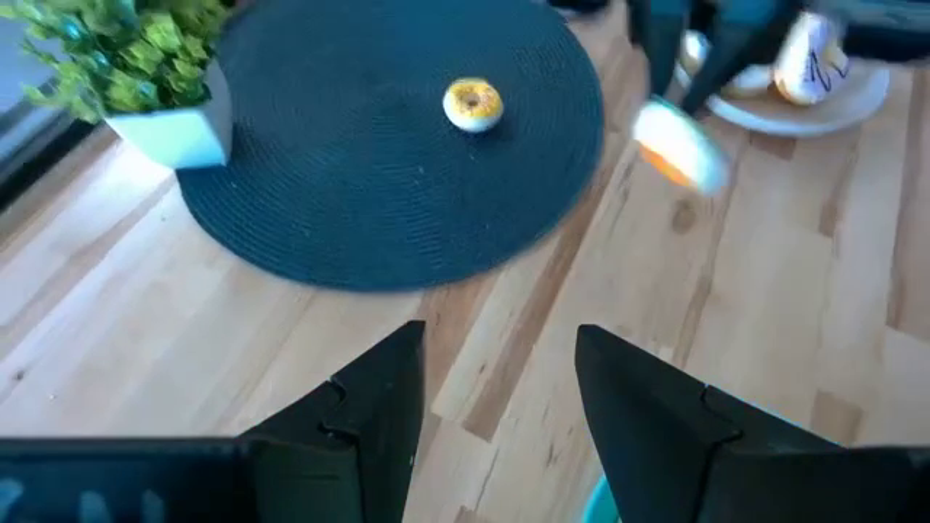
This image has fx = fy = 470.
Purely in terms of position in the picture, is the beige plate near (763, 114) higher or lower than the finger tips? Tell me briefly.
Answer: The beige plate near (763, 114) is higher in the picture.
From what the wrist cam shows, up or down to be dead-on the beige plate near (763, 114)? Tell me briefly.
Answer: In the picture, up.
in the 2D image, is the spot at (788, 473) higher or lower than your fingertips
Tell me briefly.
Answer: In the 2D image, the spot at (788, 473) appears lower than the fingertips.
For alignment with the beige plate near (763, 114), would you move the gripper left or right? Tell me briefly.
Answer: right
